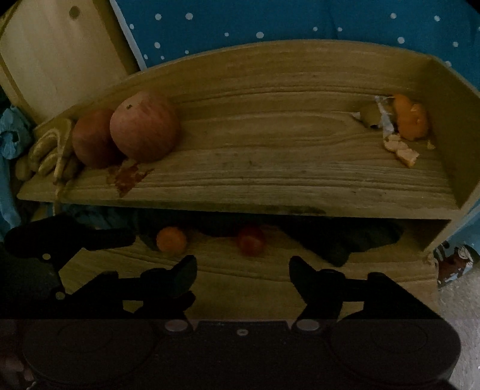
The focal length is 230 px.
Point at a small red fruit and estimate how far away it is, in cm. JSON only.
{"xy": [251, 244], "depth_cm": 18.4}
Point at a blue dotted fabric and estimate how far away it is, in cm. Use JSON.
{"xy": [270, 23], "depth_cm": 14.0}
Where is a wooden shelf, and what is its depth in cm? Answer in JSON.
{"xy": [270, 167], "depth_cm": 15.9}
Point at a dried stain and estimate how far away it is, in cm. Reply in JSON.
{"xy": [126, 177], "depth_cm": 19.5}
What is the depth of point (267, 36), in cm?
15.1
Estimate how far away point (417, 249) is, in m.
0.154
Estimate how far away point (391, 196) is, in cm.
12.3
